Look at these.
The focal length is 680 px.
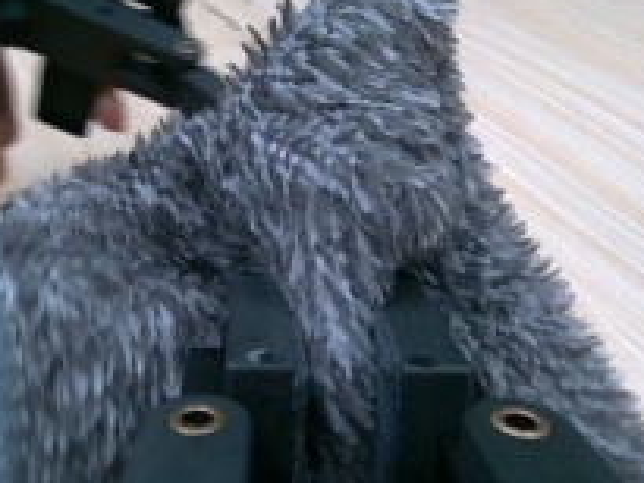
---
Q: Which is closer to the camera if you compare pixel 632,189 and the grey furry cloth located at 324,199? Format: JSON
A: {"estimate": "grey furry cloth located at 324,199"}
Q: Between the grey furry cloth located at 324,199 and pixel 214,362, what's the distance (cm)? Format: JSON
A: {"estimate_cm": 2.6}
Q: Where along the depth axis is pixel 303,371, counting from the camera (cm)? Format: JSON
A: {"estimate_cm": 8.2}
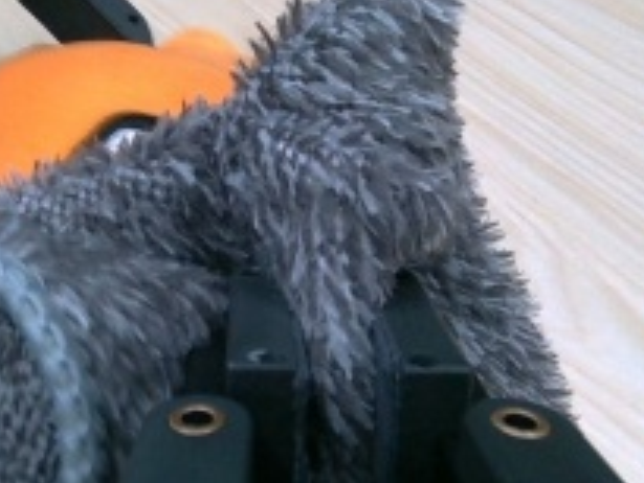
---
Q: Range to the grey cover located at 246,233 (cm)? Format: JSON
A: {"estimate_cm": 9.4}
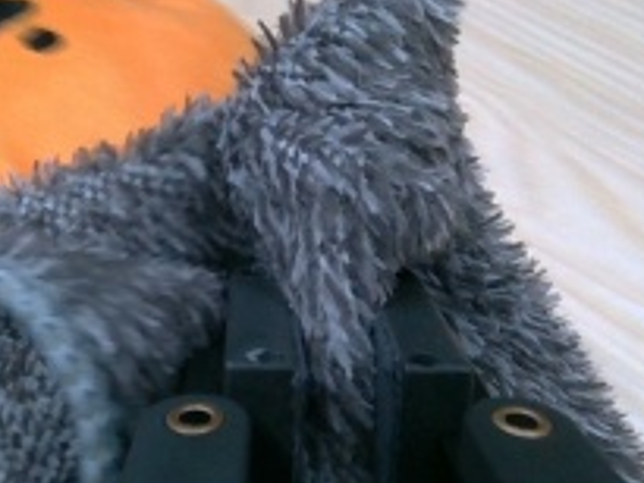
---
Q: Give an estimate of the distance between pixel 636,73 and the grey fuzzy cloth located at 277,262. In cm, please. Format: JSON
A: {"estimate_cm": 18.7}
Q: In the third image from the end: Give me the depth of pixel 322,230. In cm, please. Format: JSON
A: {"estimate_cm": 9.0}
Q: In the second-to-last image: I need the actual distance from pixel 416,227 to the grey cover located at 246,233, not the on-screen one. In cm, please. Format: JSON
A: {"estimate_cm": 2.3}
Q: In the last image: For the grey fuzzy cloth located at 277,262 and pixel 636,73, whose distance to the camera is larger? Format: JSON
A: {"estimate": "pixel 636,73"}
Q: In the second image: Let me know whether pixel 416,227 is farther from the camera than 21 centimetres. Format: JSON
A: {"estimate": false}
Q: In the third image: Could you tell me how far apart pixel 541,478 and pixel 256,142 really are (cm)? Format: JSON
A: {"estimate_cm": 5.6}
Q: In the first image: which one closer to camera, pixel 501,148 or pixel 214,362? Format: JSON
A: {"estimate": "pixel 214,362"}
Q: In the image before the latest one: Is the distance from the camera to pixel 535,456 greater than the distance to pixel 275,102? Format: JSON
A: {"estimate": false}
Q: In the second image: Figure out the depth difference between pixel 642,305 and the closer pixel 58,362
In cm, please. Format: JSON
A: {"estimate_cm": 14.4}
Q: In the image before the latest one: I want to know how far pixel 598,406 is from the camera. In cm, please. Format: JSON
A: {"estimate_cm": 19.8}
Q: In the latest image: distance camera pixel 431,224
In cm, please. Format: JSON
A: {"estimate_cm": 9.5}
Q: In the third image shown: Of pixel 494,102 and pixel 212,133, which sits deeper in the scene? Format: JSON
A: {"estimate": "pixel 494,102"}
